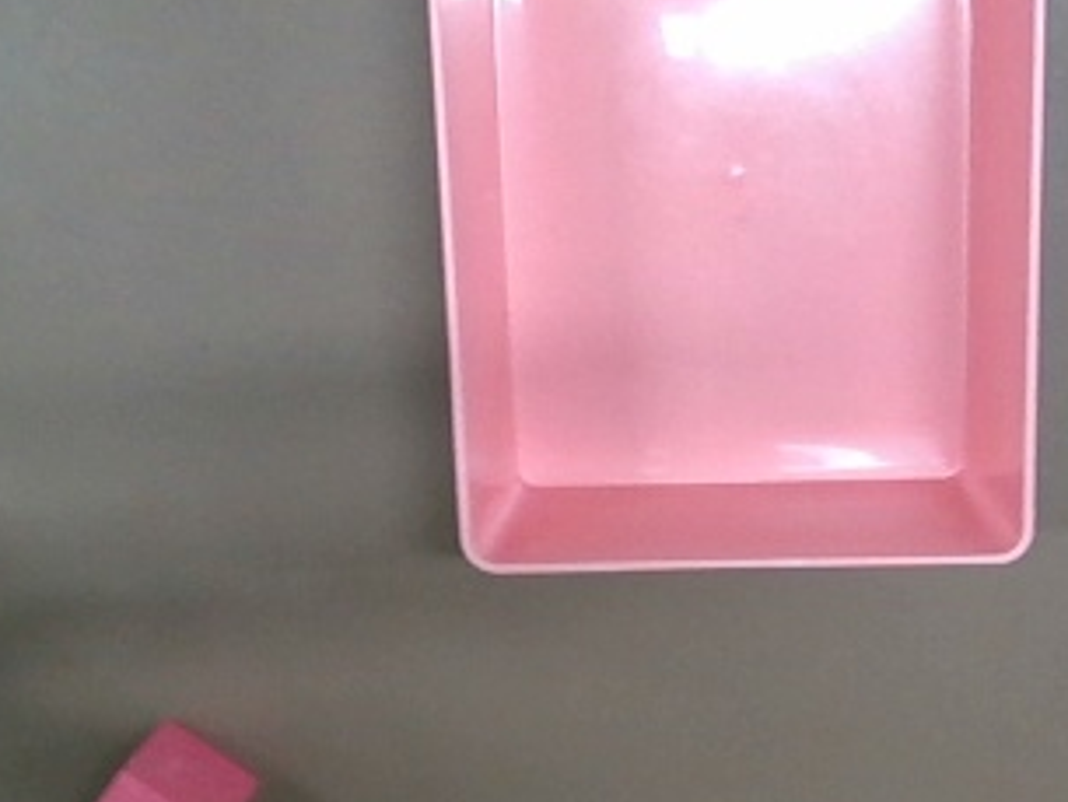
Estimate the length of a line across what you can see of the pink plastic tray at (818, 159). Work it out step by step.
Actual size ≈ 24.8 cm
Opposite edges: (441, 167), (1037, 155)
Size in pixels = √((1037 − 441)² + (167 − 155)²) = 596 px
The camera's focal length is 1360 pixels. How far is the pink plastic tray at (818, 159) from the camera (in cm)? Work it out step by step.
Distance = focal length × actual size ÷ size in pixels = 1360 × 24.8 ÷ 596 = 56.6 cm
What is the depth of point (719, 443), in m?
0.669
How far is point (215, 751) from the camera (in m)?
0.712
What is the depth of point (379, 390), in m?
0.670
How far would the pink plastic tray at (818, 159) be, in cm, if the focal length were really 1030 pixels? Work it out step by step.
Distance = focal length × actual size ÷ size in pixels = 1030 × 24.8 ÷ 596 = 42.9 cm
